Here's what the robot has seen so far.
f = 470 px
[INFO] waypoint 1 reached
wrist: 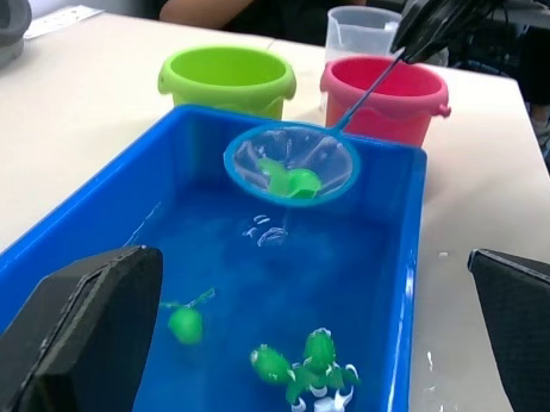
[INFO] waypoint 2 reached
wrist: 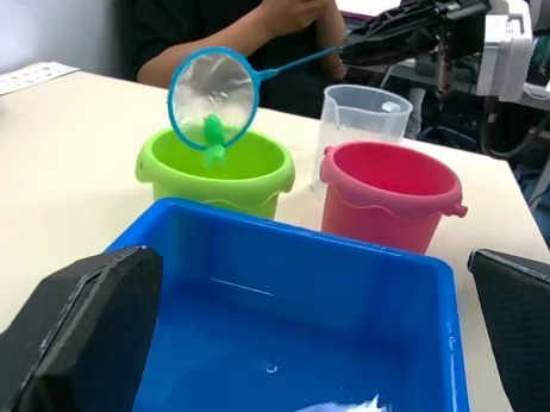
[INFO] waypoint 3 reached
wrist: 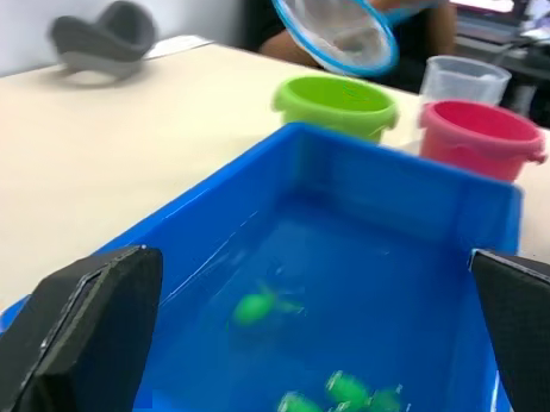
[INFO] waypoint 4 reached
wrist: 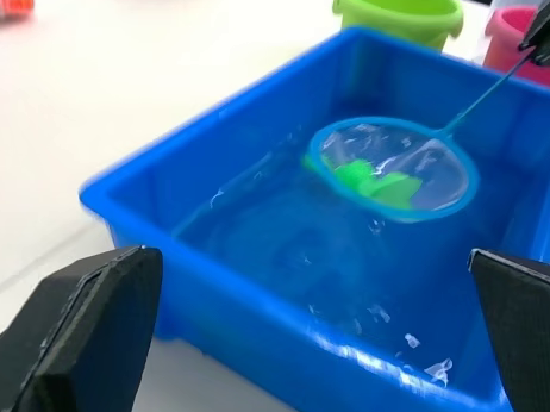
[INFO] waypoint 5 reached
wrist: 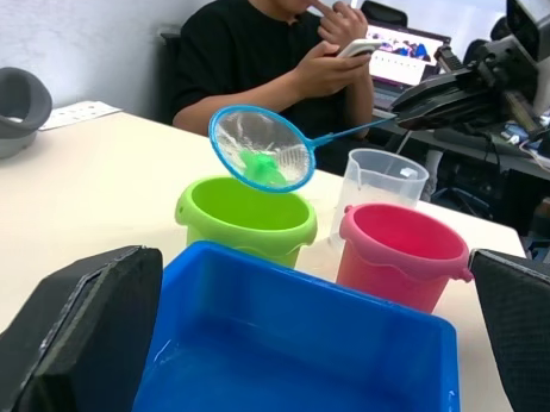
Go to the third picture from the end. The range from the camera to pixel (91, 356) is 6 cm.
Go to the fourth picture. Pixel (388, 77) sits 39 cm from the camera.
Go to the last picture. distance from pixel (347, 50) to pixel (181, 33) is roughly 45 cm
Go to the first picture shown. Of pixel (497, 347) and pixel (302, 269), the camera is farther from pixel (302, 269).
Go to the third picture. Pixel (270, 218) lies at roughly 39 cm from the camera.
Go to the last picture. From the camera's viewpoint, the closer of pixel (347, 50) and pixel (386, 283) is pixel (386, 283).
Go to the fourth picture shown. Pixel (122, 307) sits 8 cm from the camera.
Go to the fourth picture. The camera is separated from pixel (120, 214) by 20 cm.
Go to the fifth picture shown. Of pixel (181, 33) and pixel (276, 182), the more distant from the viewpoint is pixel (181, 33).
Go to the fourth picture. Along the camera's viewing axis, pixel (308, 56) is 35 cm out.
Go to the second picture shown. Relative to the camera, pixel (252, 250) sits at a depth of 31 cm.
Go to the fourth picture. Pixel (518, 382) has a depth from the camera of 8 cm.
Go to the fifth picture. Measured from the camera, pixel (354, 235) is 40 cm away.
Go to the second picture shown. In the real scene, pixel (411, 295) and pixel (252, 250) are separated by 11 cm, point to point.
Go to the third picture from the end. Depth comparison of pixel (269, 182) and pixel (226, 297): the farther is pixel (269, 182).
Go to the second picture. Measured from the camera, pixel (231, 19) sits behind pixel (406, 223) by 73 cm.
